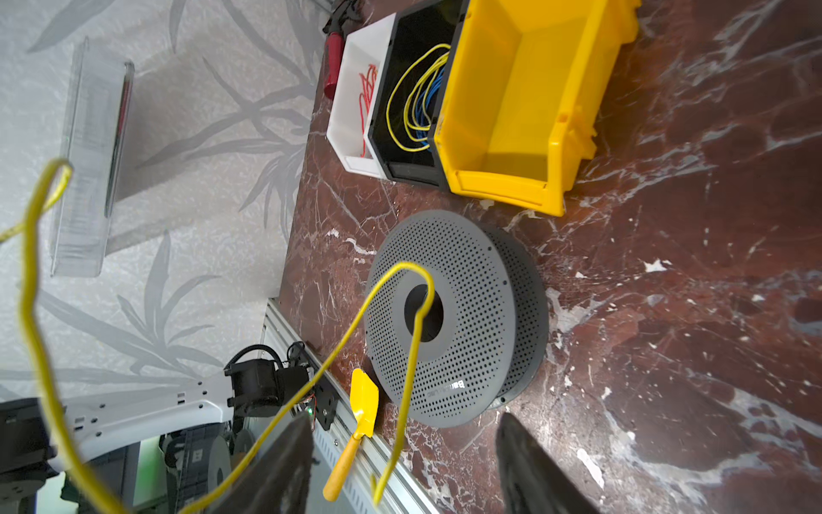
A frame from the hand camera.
Can you tell me the distance from the gripper's fingers to the grey spool at (526, 281)? Reply in plain English. 23 cm in a straight line.
